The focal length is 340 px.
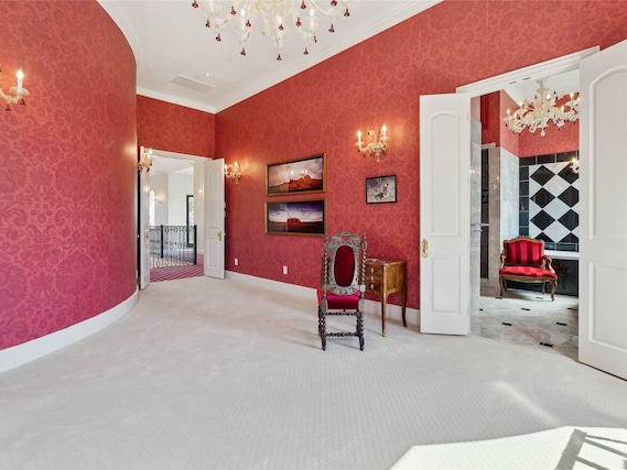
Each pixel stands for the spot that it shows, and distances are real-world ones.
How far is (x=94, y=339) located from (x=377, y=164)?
3988 millimetres

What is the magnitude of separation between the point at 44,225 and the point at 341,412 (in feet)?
10.5

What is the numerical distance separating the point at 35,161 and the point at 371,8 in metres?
4.10

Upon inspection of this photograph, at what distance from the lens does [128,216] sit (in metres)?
4.80

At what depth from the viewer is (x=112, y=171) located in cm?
425

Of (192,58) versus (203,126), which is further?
(203,126)

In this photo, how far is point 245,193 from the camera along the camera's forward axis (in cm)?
693

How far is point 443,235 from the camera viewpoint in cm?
379

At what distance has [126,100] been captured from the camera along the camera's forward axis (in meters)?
4.68

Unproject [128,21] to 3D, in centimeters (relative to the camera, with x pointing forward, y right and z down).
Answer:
(447, -247, -285)

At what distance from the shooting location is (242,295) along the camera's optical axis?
5803 millimetres

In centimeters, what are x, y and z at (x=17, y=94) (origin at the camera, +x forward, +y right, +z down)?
(275, -244, -116)

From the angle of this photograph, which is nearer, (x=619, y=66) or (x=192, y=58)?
(x=619, y=66)

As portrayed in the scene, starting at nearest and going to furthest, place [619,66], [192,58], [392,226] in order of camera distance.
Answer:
[619,66] < [392,226] < [192,58]

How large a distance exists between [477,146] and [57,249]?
5450 mm

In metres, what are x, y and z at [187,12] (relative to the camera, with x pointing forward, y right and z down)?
(4.23, -1.59, -2.81)

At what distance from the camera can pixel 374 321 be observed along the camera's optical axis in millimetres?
4352

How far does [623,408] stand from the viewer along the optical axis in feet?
7.56

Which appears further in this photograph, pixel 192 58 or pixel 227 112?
pixel 227 112

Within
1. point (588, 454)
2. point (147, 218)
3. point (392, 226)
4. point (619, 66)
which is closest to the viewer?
point (588, 454)

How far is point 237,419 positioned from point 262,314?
2.52 m

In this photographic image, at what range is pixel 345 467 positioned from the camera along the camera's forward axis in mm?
1757

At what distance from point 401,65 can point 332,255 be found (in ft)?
8.89
